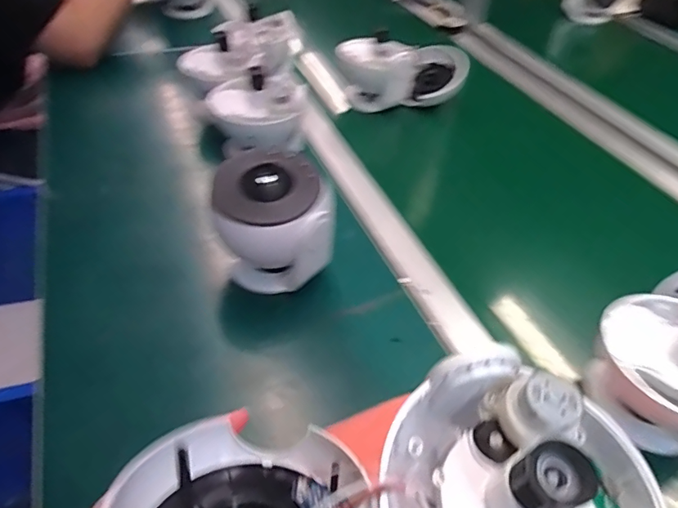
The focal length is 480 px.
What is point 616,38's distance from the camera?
5.031ft

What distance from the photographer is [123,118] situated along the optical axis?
705 millimetres

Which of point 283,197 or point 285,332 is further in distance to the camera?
point 285,332

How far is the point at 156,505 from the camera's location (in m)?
0.237

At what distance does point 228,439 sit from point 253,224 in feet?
0.627

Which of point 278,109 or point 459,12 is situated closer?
point 278,109

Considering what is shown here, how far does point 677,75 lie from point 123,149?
1.534 meters

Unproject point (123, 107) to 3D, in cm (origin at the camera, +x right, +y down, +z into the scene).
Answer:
(-33.0, -22.5, 73.3)

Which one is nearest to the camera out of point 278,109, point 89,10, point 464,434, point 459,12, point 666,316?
point 464,434

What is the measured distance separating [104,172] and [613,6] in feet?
4.173

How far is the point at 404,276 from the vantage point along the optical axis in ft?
1.657

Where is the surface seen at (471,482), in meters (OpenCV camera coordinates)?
(0.058, 0.100, 0.209)

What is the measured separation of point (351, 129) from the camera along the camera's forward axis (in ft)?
2.693

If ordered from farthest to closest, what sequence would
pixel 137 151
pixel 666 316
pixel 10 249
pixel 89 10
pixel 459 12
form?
pixel 459 12 > pixel 10 249 > pixel 89 10 > pixel 137 151 > pixel 666 316

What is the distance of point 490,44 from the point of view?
1.054m

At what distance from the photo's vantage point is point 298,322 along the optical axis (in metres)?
0.479

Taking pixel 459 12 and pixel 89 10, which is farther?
pixel 459 12

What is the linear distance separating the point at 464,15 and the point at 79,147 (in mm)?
837

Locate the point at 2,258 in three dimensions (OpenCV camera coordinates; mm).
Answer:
(-628, 8, 892)

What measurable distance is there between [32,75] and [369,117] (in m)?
0.681

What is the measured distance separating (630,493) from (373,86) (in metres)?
0.658

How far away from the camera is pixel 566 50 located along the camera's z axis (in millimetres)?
1256

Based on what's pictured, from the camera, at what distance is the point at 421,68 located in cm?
82.0
